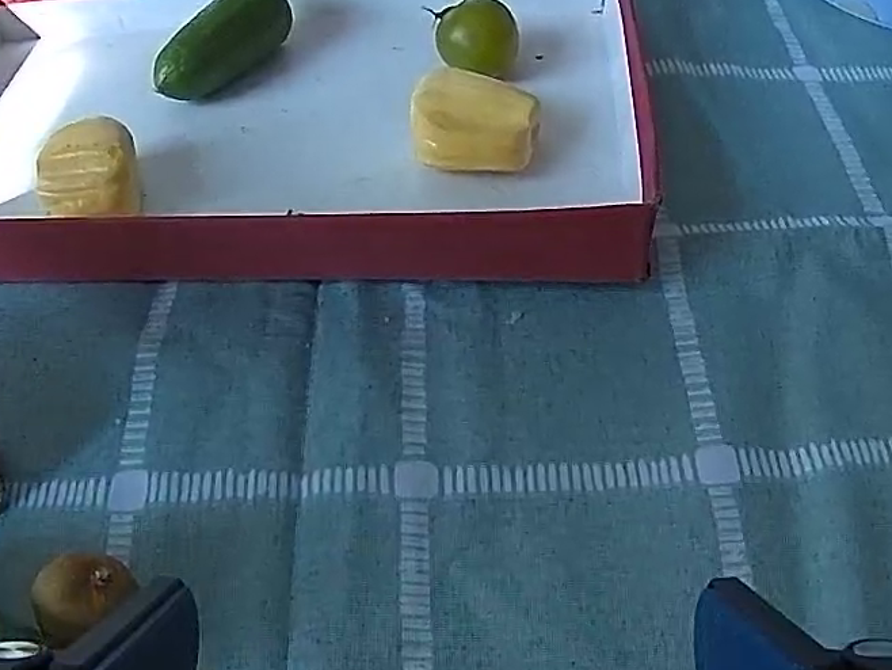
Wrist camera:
Left or right: which way does the small cucumber at pixel (241, 27) travel to reach the smooth yellow fruit chunk at pixel (468, 120) in this shot?
Answer: Right.
Is the smooth yellow fruit chunk at pixel (468, 120) wider than what fits between fingers that open to 0.1 metres?
Answer: Nope.
To get the green tomato at pixel (475, 34) over to the small cucumber at pixel (241, 27), would it have to go right or left in the image?
Answer: Left.
